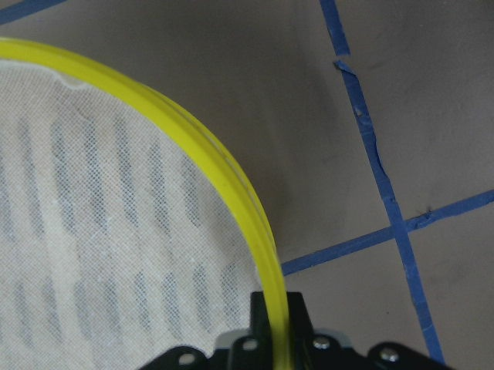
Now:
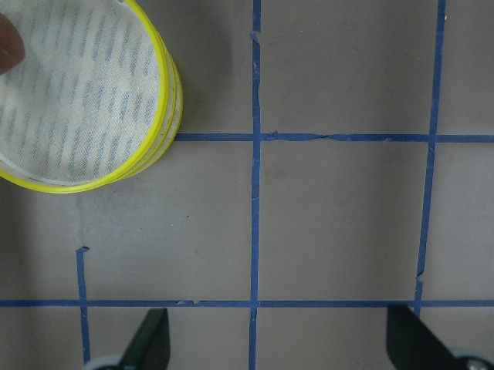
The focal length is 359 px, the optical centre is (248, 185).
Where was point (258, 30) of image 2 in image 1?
[344, 51]
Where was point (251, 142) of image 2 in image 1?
[392, 242]
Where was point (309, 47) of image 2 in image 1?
[443, 48]
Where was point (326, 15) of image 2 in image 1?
out of view
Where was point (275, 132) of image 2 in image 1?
[427, 210]
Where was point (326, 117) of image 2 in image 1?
out of view
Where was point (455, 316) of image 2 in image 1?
out of view
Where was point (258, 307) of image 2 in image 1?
out of view
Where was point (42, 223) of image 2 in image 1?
out of view
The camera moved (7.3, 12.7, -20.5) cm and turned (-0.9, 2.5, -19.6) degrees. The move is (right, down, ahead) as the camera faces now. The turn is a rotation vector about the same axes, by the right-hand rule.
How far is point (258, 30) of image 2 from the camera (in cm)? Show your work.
Same point in image 1: (344, 51)
Lens distortion: small
Without the rotation = (344, 51) rotated by (0.9, -2.5, 19.6) degrees = (368, 84)
Disparity in x = 368 - 258 = 110 px
Pixels from centre = 368 - 248 = 120 px
Depth = (focal length * move right - pixels from centre * move ahead) / disparity = (359 * 7.3 - 120 * (-20.5)) / 110 = (2620.7 - (-2460)) / 110 = 5080.7 / 110 = 46.2 cm
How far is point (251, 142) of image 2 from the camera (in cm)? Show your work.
Same point in image 1: (392, 242)
Lens distortion: small
Without the rotation = (392, 242) rotated by (0.9, -2.5, 19.6) degrees = (348, 277)
Disparity in y = 277 - 142 = 135 px
Pixels from centre = 277 - 185 = 92 px
Depth = (focal length * move down - pixels from centre * move ahead) / disparity = (359 * 12.7 - 92 * (-20.5)) / 135 = (4559.3 - (-1886)) / 135 = 6445.3 / 135 = 47.7 cm
